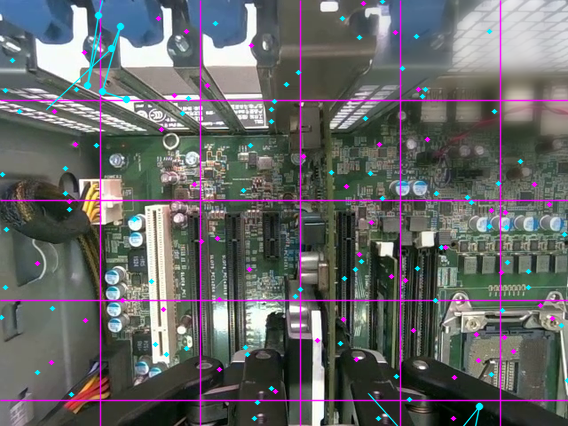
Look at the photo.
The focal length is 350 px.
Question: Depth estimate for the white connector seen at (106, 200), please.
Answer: That's 17.4 cm.

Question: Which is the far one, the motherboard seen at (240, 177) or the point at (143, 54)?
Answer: The motherboard seen at (240, 177) is the farther one.

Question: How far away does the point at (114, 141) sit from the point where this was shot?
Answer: Depth: 19.0 cm.

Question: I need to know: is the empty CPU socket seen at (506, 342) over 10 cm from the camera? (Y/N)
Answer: Y

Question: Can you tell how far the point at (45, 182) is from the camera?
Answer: Maybe 15.8 cm.

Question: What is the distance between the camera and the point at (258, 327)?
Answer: 19.9 cm or so.

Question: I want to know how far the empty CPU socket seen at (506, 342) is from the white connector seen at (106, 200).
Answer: Looks like 23.4 cm.

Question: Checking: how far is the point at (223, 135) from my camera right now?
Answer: Somewhere near 19.0 cm.

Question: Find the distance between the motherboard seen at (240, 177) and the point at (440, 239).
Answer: I get 11.0 cm.

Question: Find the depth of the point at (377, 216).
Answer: 19.5 cm or so.

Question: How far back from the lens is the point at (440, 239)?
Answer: Estimated at 17.8 cm.

